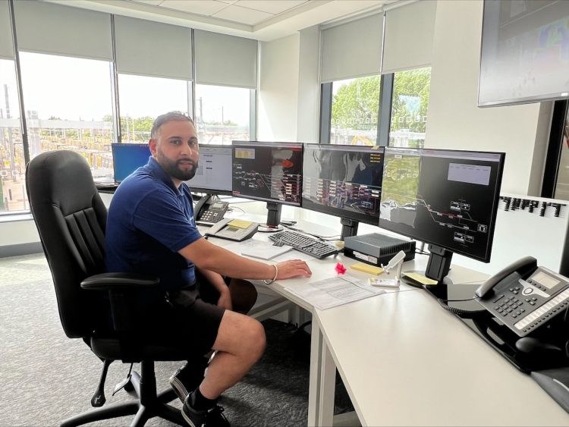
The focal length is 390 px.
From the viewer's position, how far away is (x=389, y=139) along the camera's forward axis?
4328 mm

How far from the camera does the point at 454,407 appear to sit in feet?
2.68

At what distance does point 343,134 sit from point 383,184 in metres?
3.28

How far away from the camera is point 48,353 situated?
2324 mm

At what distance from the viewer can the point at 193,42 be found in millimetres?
4953

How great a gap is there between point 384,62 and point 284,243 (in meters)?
3.02

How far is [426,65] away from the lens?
3.79 meters

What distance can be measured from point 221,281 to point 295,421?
0.74 meters

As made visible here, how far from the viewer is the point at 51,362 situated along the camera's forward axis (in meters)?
2.23

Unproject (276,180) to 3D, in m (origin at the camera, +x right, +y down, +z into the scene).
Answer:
(-0.05, -0.20, 2.35)

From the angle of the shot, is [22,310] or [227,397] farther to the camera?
[22,310]

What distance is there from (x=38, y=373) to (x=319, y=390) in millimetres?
1684

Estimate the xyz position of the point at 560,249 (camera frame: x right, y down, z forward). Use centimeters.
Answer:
(166, 22, 233)

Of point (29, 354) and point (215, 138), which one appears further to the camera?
point (215, 138)

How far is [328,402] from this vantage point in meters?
1.34

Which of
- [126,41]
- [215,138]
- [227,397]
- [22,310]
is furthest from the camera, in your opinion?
[215,138]

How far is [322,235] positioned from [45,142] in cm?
361

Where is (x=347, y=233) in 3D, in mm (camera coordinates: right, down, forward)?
(347, 112, 2115)

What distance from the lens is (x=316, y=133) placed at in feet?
17.0

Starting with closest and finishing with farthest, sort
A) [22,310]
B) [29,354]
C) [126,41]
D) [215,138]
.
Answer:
[29,354] → [22,310] → [126,41] → [215,138]

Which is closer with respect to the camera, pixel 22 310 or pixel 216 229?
pixel 216 229

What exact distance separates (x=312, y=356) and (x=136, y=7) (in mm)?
4211

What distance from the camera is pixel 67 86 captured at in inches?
171
